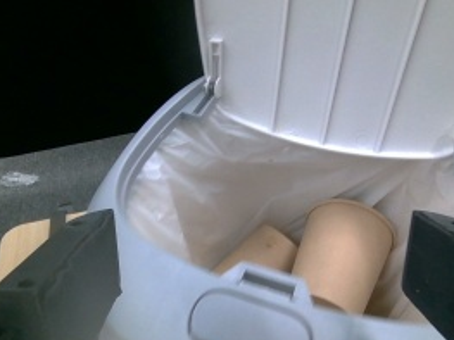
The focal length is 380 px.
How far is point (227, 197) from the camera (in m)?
0.282
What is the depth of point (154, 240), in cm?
21.3
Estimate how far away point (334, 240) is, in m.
0.270
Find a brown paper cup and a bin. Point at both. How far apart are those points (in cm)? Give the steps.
Brown paper cup: at (346, 245), depth ~ 26.7 cm
Bin: at (335, 107), depth ~ 21.9 cm
Offset in the image plane ~ 8.8 cm
Depth offset = 26.7 - 21.9 = 4.8 cm
Total distance = sqrt(offset in the image plane**2 + depth offset**2) = sqrt(8.8**2 + 4.8**2) = 10.0 cm
